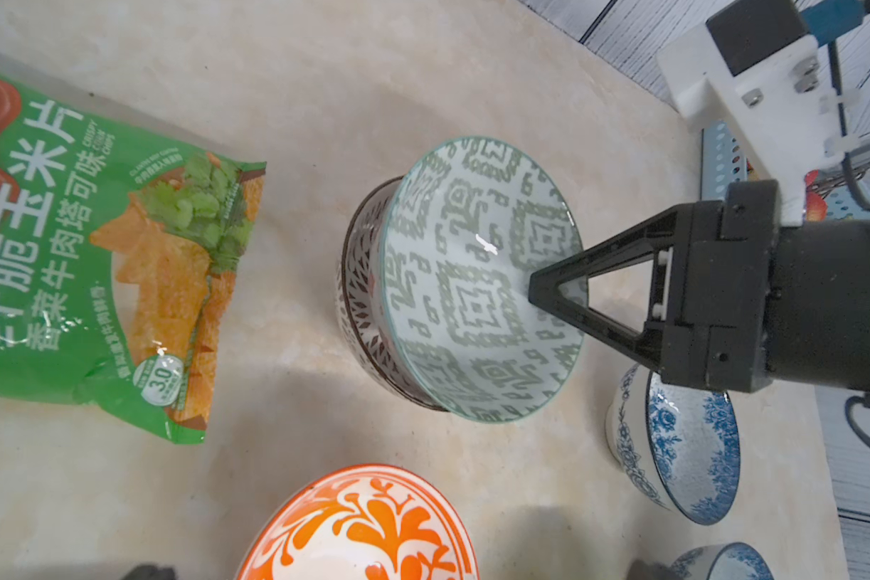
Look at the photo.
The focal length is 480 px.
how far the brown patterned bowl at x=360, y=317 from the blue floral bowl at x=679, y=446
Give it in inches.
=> 12.2
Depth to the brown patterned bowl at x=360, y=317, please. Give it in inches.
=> 8.0
